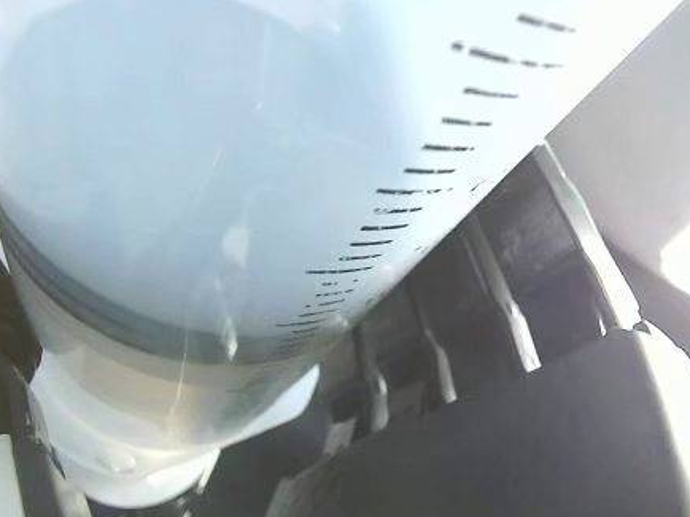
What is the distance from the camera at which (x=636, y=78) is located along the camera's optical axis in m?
0.421

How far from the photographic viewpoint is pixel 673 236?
46.2 centimetres

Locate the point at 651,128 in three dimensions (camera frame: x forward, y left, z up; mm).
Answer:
(432, -261, 112)

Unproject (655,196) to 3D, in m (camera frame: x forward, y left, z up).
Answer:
(0.454, -0.283, 0.057)

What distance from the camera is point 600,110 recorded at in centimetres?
44.6

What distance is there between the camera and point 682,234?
456 mm

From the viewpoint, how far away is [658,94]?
1.371 feet

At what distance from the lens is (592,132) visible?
1.506 ft

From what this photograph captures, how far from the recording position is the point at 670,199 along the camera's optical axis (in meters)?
0.449

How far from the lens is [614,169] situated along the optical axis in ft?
1.515

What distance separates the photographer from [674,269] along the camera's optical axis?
0.476 m
